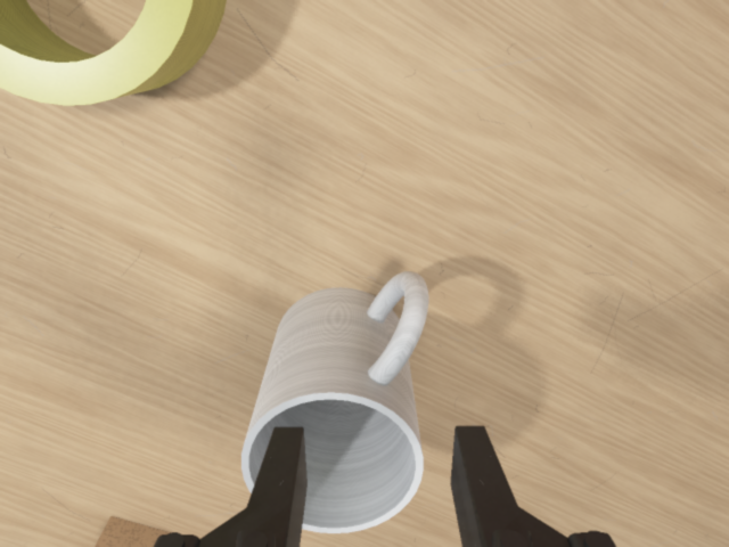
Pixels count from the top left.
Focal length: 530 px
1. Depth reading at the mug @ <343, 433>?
28.0 centimetres
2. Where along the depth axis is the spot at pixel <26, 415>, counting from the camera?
31.5 centimetres
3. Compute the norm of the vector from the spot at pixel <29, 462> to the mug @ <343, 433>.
20.4 centimetres
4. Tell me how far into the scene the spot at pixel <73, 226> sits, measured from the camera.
26.8 centimetres
